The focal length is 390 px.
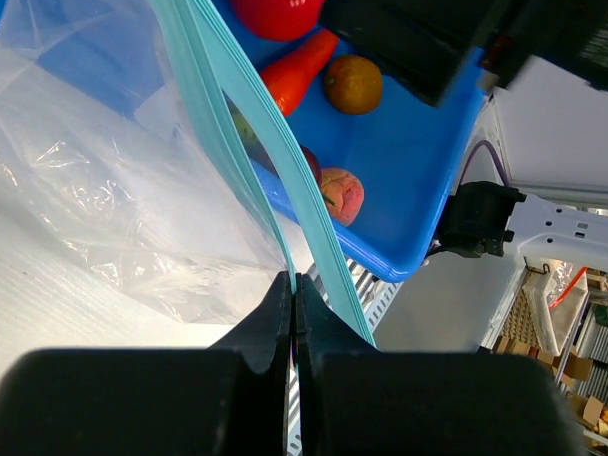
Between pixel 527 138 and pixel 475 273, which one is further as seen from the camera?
pixel 475 273

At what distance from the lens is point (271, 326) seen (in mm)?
92

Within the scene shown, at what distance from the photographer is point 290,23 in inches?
12.07

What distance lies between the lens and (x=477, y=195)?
46.1 centimetres

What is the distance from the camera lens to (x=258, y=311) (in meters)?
0.102

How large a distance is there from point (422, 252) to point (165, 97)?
25.8cm

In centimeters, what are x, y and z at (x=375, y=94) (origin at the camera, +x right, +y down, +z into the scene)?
(7.3, -13.7, 40.0)

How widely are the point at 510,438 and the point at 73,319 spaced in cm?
32.4

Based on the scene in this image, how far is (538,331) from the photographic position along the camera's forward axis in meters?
1.020

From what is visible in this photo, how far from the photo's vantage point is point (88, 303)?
0.294 meters

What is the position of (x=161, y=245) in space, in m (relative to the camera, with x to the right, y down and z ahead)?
(-0.116, 0.014, 0.316)

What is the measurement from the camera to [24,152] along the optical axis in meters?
0.250

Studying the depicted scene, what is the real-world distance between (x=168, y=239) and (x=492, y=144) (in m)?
0.632

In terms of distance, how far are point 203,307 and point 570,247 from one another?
0.375 m

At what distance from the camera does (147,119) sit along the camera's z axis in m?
0.283

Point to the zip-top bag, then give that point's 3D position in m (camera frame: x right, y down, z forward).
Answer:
[101,187], at (-0.149, -0.030, 0.283)

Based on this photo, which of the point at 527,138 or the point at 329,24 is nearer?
the point at 329,24

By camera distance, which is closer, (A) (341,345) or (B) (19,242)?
(A) (341,345)
